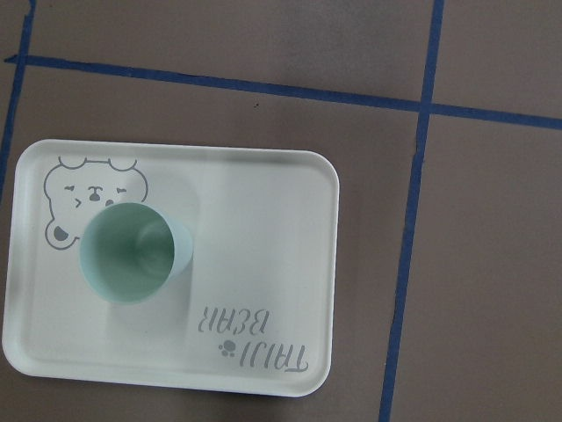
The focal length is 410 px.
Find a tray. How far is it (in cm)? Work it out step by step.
Location: (242, 324)
Edges: (9, 254), (334, 276)
Apparent size = √((334 − 9)² + (276 − 254)²) = 326 px
Real size ≈ 31.1 cm
Depth = focal length × real size / apparent size = 410 × 31.1 / 326 = 39.1 cm
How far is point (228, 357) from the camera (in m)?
0.38
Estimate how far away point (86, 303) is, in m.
0.39
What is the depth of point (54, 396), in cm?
38.7
